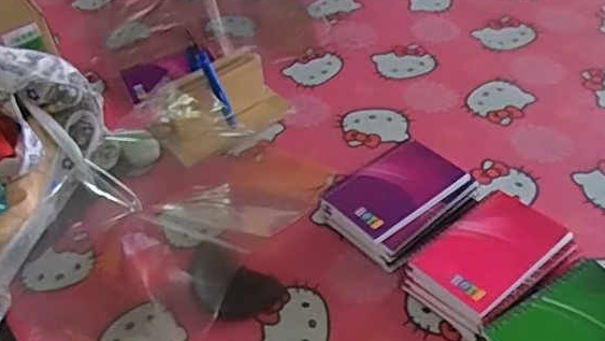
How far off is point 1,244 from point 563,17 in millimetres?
791

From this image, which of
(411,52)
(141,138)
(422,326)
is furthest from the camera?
(411,52)

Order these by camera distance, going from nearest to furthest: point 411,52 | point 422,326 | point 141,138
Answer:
point 422,326, point 141,138, point 411,52

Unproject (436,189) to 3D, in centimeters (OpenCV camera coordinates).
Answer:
(13.2, 2.1, 60.7)

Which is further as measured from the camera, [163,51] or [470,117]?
[163,51]

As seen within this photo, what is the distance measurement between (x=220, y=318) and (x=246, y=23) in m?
0.522

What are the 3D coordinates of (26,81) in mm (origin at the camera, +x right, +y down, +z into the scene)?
(-299, -94, 655)

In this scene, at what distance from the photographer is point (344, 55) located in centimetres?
86.9

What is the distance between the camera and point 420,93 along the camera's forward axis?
795 millimetres

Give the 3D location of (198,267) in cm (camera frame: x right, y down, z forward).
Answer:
(-10.8, 10.1, 61.5)

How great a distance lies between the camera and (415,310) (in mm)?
567

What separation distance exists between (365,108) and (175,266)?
32.2 centimetres

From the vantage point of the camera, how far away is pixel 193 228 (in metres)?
0.652

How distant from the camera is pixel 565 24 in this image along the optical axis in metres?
0.886

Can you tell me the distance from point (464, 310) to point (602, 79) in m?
0.428

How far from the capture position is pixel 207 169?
28.74 inches

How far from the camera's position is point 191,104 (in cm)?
72.5

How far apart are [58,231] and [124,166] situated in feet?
0.367

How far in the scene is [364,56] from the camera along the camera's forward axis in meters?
0.863

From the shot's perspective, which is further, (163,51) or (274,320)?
(163,51)

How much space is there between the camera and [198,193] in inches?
27.56

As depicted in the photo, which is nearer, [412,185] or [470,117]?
[412,185]

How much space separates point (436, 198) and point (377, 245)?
0.079 metres
